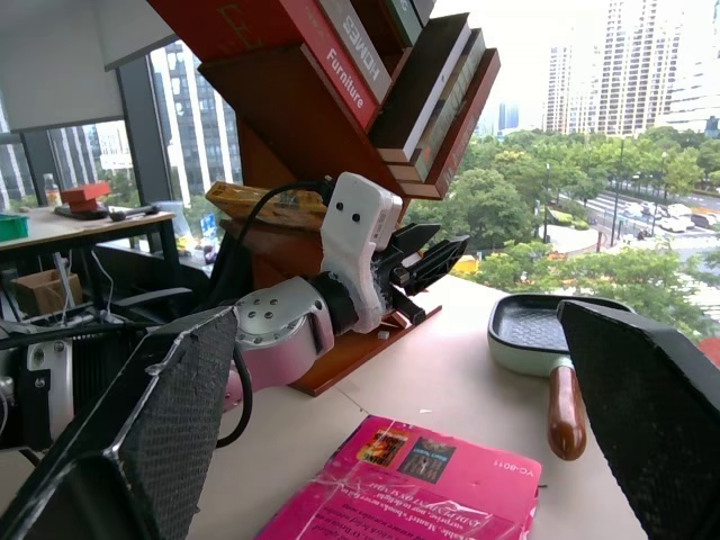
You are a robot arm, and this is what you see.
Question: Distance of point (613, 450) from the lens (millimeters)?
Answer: 80 millimetres.

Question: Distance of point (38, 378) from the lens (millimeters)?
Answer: 229 millimetres.

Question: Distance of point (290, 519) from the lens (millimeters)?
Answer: 275 millimetres.

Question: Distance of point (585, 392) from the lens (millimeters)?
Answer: 90 millimetres.

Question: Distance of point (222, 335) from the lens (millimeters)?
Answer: 92 millimetres.

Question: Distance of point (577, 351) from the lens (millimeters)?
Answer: 94 millimetres.

